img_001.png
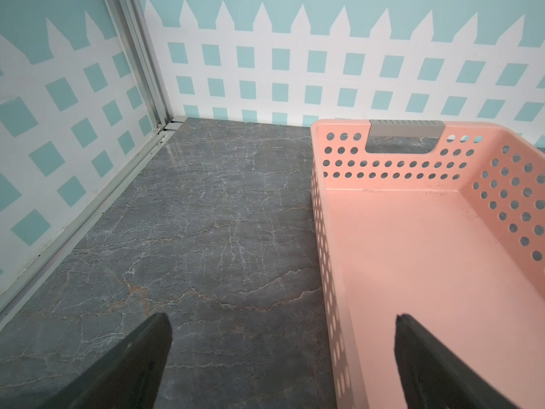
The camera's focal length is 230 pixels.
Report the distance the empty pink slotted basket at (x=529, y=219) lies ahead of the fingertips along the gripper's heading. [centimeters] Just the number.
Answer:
12.1
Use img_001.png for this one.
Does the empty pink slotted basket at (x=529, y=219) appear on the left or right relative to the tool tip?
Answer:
right
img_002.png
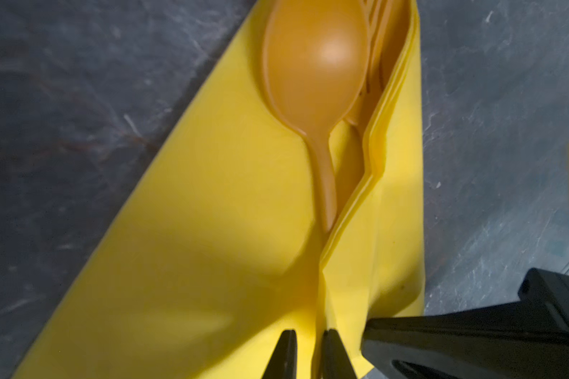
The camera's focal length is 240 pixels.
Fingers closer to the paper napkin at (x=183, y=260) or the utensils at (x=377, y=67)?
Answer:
paper napkin
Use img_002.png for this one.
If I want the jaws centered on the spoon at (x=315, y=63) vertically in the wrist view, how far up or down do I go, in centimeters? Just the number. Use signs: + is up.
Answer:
+9.2
